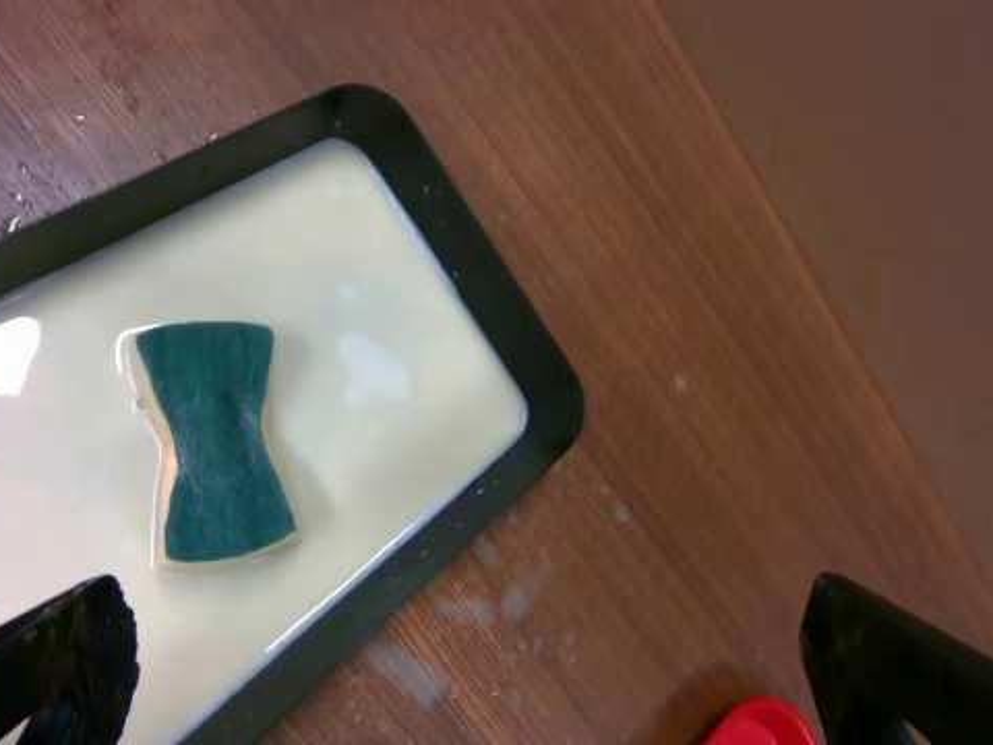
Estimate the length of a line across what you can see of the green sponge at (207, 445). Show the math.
Physical size ~ 8.8 cm
Edge pixels: (192, 322), (222, 563)
Apparent size = sqrt((222 - 192)**2 + (563 - 322)**2) = 243 px
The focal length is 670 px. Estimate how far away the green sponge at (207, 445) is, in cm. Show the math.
Distance from the camera = focal length * physical size / apparent size = 670 * 8.8 / 243 = 24.3 cm
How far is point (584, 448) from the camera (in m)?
0.36
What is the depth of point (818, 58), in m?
0.40
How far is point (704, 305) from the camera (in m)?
0.42
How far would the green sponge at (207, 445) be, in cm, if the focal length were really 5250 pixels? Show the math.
Distance from the camera = focal length * physical size / apparent size = 5250 * 8.8 / 243 = 190.1 cm
